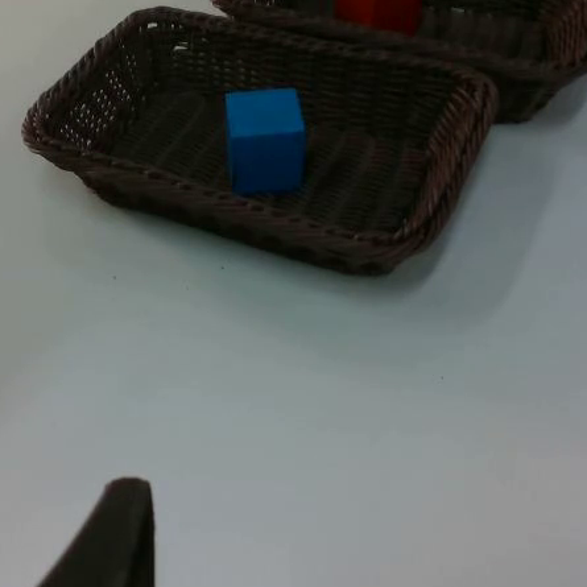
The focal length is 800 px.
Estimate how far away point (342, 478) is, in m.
0.428
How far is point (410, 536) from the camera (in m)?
0.405
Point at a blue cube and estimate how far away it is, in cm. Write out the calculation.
Position in the image: (265, 137)
Endpoints: (264, 90), (268, 193)
Apparent span = sqrt((268 - 264)^2 + (193 - 90)^2) = 103 px
True span: about 6.9 cm
Distance from the camera = focal length * true span / apparent span = 800 * 6.9 / 103 = 53.6 cm
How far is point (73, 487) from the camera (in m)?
0.437
